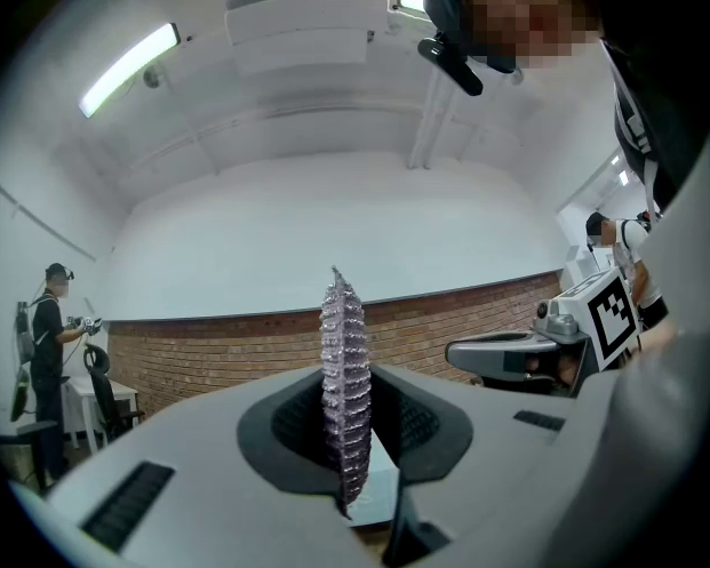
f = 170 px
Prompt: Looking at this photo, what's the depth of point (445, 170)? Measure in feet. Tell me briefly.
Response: From the viewpoint of this photo, point (445, 170) is 5.5 feet away.

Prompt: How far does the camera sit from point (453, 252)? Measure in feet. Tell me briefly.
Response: From the lens, point (453, 252) is about 4.3 feet away.

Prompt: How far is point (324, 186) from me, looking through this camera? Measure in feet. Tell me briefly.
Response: Looking through the camera, point (324, 186) is about 4.7 feet away.

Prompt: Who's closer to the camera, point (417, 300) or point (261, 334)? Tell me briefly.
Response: Looking at point (417, 300) and point (261, 334), the camera sits closer to point (261, 334).

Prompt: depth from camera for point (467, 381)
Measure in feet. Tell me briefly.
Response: Point (467, 381) sits 3.6 feet from the camera.

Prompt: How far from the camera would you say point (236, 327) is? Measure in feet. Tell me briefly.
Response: In this image, the depth of point (236, 327) is roughly 3.7 feet.

